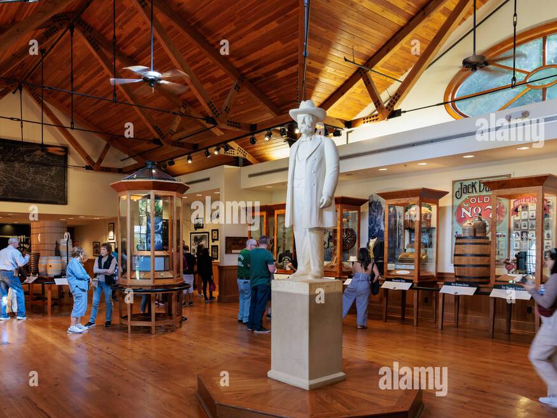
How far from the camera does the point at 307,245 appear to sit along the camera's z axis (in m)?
4.19

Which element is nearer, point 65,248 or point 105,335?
point 105,335

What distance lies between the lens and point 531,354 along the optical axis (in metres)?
4.11

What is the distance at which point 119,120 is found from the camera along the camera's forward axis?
1407 centimetres

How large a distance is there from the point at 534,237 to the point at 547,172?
4.03 ft

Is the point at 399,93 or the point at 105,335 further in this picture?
the point at 399,93

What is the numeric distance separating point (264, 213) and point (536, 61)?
6614mm

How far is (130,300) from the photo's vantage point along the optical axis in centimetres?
711

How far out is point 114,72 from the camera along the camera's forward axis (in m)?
9.68

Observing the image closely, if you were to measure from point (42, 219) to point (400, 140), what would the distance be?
1189 centimetres

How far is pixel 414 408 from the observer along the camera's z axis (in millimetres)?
3701

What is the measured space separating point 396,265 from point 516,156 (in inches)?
112

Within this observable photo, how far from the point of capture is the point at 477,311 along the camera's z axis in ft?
28.1

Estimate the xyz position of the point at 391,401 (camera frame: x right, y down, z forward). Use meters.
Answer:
(0.89, 1.53, 3.52)

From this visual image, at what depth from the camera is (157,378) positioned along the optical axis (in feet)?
15.0

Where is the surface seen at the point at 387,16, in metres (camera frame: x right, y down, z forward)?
(2.02, -3.63, 9.04)

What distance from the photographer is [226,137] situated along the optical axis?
11.7 m

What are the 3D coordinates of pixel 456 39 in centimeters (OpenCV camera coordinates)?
(344, -330, 952)

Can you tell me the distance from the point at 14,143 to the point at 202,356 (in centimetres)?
1128

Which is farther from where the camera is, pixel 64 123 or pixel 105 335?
pixel 64 123

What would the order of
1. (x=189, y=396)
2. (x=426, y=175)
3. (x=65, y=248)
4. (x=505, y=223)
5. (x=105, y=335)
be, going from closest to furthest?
(x=189, y=396) → (x=105, y=335) → (x=505, y=223) → (x=426, y=175) → (x=65, y=248)

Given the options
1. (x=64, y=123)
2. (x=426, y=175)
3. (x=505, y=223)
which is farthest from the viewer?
(x=64, y=123)

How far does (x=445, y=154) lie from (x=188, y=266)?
616cm
